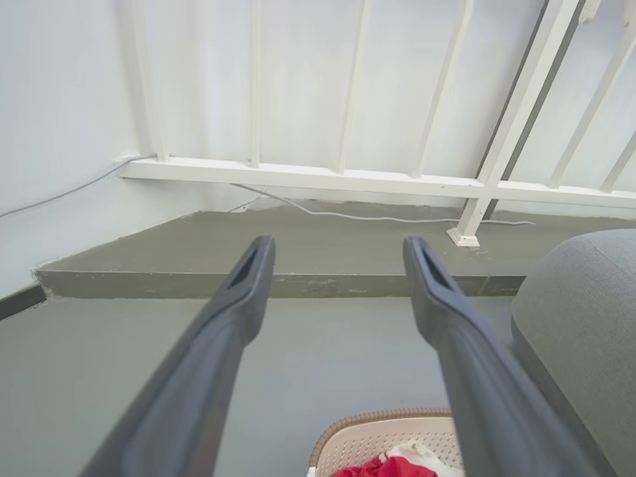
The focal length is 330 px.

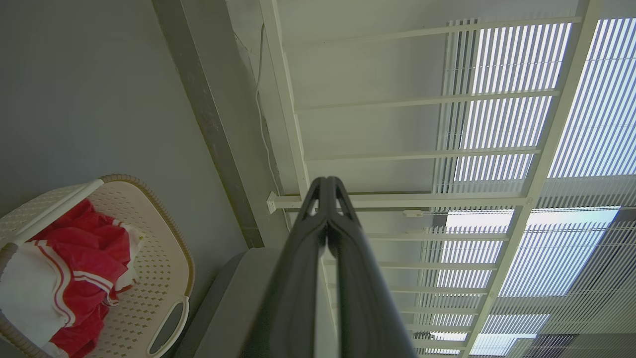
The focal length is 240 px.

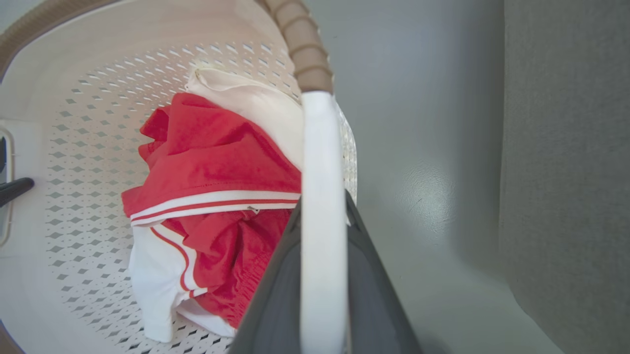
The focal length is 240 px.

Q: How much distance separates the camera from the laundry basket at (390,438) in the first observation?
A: About 44.3 cm.
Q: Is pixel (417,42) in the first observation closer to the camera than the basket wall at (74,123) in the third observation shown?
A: No.
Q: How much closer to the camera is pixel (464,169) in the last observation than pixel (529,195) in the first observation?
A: 46.8 cm.
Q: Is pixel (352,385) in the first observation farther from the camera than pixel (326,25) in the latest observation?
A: Yes.
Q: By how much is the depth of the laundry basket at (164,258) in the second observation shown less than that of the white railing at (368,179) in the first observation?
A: 26.6 cm.
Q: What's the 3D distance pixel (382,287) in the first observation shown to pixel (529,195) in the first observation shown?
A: About 46.3 cm.
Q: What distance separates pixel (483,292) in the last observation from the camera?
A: About 33.3 cm.
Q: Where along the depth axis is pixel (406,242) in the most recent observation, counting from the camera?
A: About 36.7 cm.
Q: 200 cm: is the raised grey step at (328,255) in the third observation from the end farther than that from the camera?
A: No.
